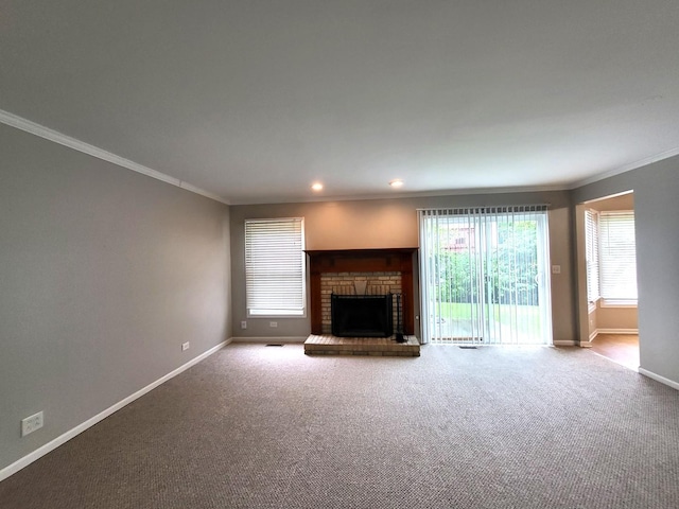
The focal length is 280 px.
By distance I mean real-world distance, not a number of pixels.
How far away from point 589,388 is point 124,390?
15.7 feet

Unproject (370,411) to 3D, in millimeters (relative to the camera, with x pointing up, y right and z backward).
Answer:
(-1461, 290, -2615)

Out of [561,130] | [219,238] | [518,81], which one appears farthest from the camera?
[219,238]

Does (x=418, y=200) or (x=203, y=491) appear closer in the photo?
(x=203, y=491)

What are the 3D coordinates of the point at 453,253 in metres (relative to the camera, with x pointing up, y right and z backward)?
(0.01, 1.83, -4.53)

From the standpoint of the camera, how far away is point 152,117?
2025mm

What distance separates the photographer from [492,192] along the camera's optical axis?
4.48 meters

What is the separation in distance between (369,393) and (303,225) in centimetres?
289

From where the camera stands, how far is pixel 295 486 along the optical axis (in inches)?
69.7

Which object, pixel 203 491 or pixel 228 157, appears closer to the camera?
pixel 203 491

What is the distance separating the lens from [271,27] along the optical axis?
1.25m

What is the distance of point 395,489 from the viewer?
1.74 metres

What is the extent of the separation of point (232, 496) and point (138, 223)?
2711 mm

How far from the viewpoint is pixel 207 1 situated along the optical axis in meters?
1.12

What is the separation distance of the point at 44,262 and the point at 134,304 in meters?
0.92

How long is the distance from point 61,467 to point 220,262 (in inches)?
118

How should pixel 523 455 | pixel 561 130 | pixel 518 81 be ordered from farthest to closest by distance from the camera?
1. pixel 561 130
2. pixel 523 455
3. pixel 518 81

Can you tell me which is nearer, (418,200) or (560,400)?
(560,400)

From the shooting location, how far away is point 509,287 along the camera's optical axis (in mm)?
4379

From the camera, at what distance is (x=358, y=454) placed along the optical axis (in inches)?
80.6

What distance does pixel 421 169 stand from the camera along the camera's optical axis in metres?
3.39

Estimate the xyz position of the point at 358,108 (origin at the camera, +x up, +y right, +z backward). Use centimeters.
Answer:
(101, 13, -196)

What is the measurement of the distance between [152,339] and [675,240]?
5.69m
